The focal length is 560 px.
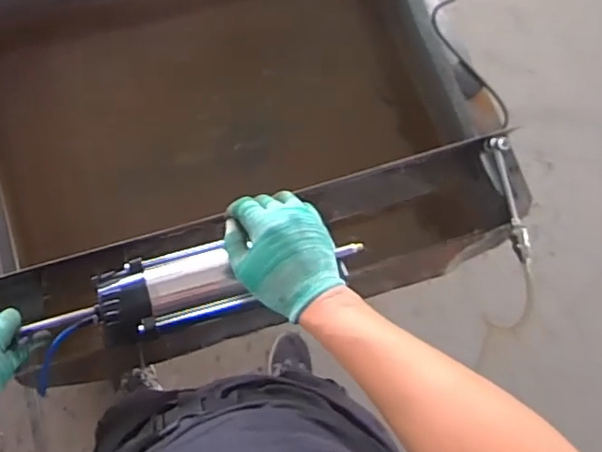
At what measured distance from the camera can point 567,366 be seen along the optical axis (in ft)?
5.80

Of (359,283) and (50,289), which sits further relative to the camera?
(359,283)

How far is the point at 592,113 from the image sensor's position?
1772mm

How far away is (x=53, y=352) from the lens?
2.177ft

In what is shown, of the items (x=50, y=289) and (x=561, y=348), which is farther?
(x=561, y=348)

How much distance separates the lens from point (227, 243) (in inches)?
23.15

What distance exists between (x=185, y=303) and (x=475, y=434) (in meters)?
0.32

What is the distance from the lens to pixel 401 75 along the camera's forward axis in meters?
1.08

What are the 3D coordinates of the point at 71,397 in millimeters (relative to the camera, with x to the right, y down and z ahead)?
(-579, 429, 1377)

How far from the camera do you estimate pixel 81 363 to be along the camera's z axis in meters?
0.69

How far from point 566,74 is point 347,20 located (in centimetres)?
97.4

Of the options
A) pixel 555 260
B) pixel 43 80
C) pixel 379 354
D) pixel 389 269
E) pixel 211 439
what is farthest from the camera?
pixel 555 260

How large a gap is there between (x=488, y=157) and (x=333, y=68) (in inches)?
15.16

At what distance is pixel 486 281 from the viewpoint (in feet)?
5.14

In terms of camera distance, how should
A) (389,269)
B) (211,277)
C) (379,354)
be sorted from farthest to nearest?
1. (389,269)
2. (211,277)
3. (379,354)

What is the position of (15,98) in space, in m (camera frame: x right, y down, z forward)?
(-0.524, -0.232, 0.941)

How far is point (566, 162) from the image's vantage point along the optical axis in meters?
1.77

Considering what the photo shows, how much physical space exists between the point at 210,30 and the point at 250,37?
0.253 ft

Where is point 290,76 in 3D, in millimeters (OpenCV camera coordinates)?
(-23, -285, 1053)

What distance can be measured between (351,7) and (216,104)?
305 millimetres

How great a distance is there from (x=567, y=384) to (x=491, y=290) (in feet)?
1.39

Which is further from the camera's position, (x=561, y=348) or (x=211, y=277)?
(x=561, y=348)

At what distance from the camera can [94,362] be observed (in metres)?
0.70
